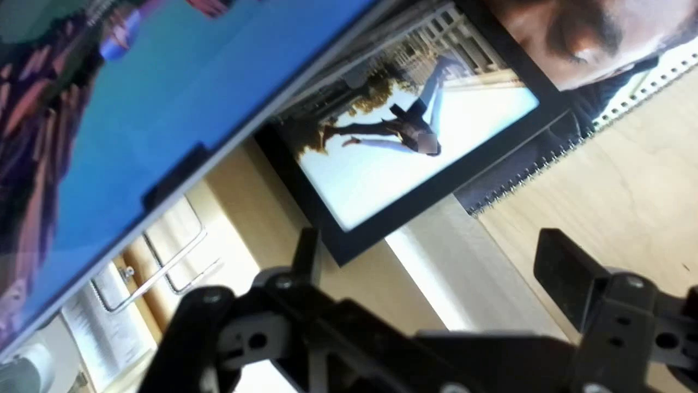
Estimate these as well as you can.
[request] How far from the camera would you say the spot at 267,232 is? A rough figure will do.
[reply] Roughly 0.23 m.
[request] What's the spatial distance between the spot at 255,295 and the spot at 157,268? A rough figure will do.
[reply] It's about 0.42 m.
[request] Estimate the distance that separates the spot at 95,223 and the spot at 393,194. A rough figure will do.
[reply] 0.16 m or so.
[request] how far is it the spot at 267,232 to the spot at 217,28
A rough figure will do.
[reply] Just about 0.11 m.
